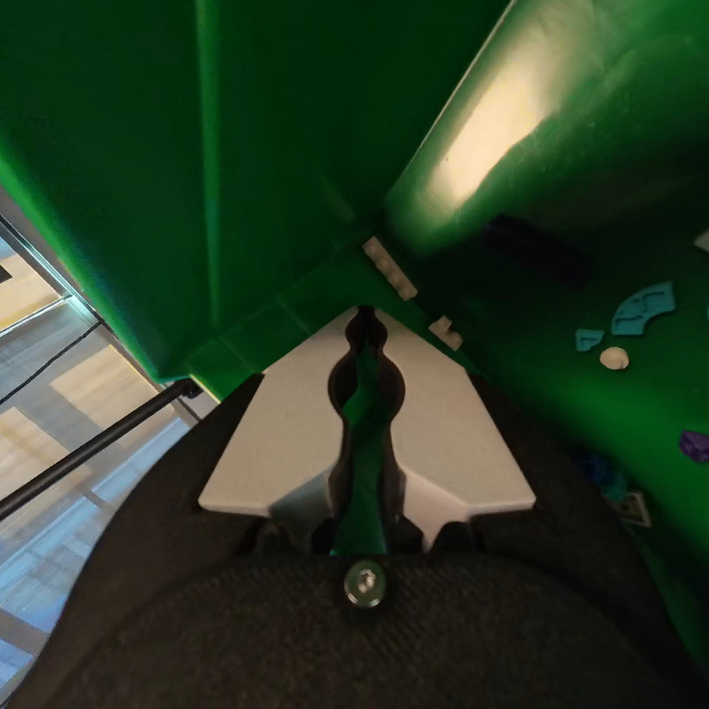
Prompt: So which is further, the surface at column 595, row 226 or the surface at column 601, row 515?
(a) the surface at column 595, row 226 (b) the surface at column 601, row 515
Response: a

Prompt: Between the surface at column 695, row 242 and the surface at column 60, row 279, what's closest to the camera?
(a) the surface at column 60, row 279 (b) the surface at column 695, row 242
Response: b

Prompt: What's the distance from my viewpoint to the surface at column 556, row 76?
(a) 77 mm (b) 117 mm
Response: a

